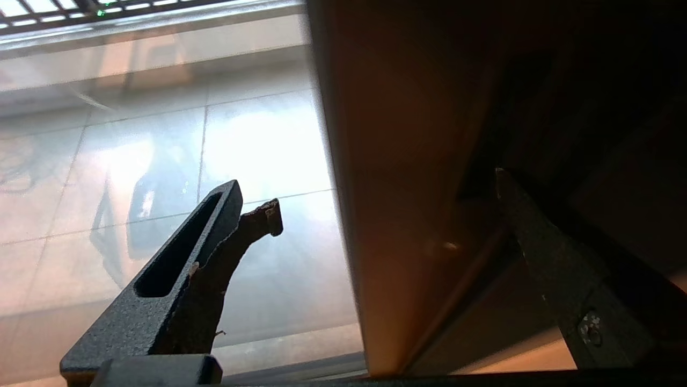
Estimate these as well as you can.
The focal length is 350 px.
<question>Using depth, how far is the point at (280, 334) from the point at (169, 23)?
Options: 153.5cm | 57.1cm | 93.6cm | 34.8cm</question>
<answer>153.5cm</answer>
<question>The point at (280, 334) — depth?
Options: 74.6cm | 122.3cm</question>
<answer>122.3cm</answer>
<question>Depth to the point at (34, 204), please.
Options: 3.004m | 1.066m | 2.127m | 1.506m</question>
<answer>1.506m</answer>
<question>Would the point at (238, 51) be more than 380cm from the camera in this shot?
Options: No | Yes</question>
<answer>No</answer>
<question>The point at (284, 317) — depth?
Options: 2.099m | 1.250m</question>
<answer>1.250m</answer>
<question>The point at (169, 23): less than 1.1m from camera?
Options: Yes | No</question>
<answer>No</answer>
